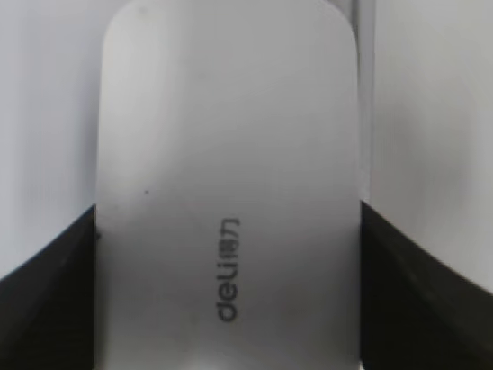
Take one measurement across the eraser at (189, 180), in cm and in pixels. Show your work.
True span ~ 6.1 cm
Edge pixels: (97, 180), (357, 180)
Apparent span = 357 - 97 = 260 px
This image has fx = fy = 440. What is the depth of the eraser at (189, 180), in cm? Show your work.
Depth = focal length * true span / apparent span = 440 * 6.1 / 260 = 10.3 cm
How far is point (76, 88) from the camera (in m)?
0.15
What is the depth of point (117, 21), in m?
0.11
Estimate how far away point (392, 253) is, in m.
0.09
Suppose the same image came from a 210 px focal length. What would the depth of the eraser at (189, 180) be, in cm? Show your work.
Depth = focal length * true span / apparent span = 210 * 6.1 / 260 = 4.9 cm
